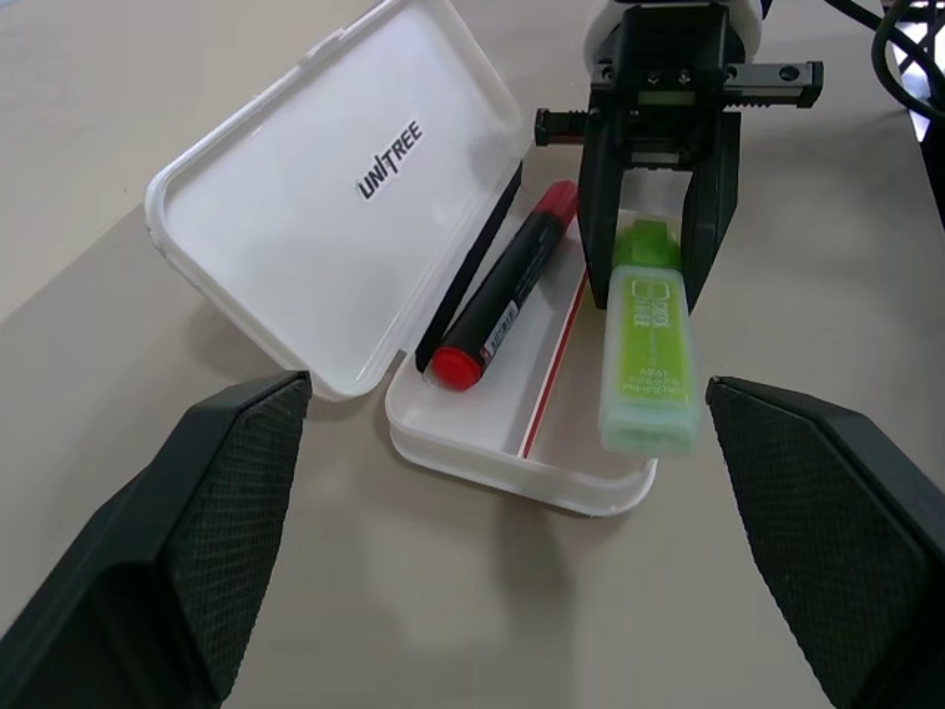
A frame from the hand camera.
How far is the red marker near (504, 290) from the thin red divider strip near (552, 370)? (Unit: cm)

4 cm

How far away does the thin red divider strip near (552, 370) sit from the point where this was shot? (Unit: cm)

21 cm

